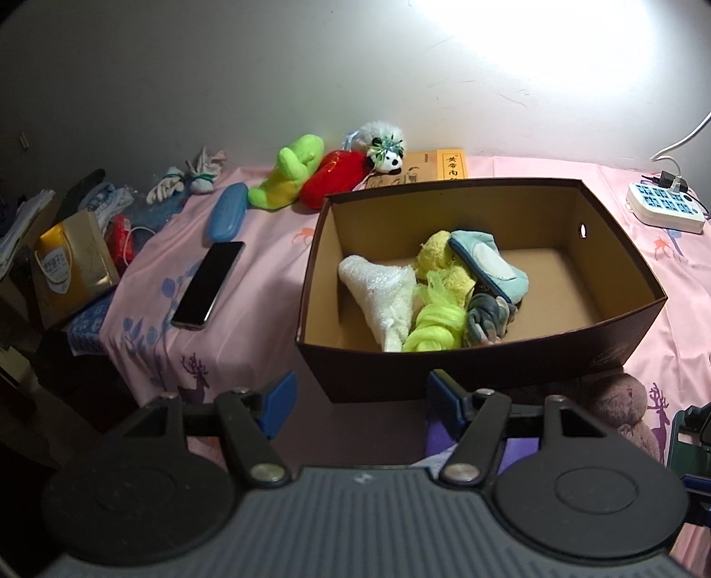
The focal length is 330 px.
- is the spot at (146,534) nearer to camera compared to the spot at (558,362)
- yes
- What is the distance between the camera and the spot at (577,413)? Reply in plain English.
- Its depth is about 7.7 cm.
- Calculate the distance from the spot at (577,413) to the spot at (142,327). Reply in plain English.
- The distance is about 58.9 cm.
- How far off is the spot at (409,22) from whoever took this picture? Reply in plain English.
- About 43.9 cm from the camera.
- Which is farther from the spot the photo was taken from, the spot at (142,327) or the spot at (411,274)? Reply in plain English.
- The spot at (142,327) is the more distant one.
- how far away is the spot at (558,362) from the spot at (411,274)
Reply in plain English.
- approx 17.9 cm
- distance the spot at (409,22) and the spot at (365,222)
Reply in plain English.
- Close to 41.0 cm.
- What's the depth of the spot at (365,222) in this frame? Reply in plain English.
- Roughly 39.7 cm.
